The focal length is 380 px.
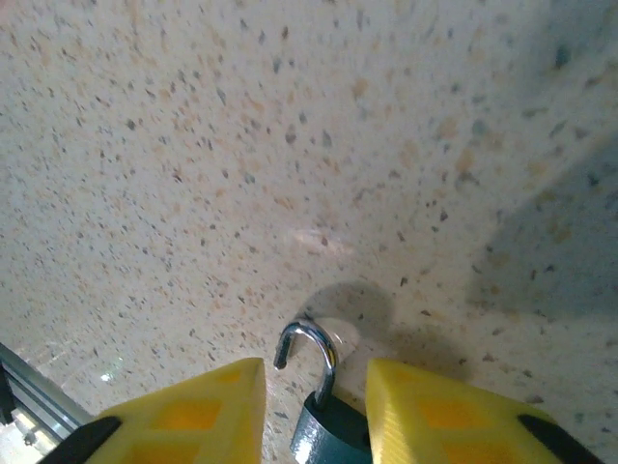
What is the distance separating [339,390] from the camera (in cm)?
11.4

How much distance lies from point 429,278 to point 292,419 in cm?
7.7

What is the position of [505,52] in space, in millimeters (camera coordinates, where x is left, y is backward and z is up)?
(-34, -64, 31)

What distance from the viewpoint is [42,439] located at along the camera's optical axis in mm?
322

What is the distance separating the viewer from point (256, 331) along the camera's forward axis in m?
0.12

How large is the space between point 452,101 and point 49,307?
23.7cm

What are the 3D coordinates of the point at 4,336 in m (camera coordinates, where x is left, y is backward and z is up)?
(0.233, -0.284, -0.077)

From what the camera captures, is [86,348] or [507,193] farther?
[86,348]

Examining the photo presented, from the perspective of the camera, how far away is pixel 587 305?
0.232ft

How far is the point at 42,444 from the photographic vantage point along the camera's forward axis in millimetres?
324

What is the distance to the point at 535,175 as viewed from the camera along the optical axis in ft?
0.22

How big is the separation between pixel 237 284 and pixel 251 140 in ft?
0.15

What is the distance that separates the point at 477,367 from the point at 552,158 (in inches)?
1.94

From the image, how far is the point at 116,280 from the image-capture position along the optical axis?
16.3 cm

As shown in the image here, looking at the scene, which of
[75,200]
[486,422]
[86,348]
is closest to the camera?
[486,422]

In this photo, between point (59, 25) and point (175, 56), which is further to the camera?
point (59, 25)

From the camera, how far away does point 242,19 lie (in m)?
0.09

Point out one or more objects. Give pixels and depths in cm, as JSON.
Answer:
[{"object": "shiny shackle", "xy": [319, 351], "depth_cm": 11.2}, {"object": "padlock", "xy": [330, 431], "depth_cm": 10.8}]
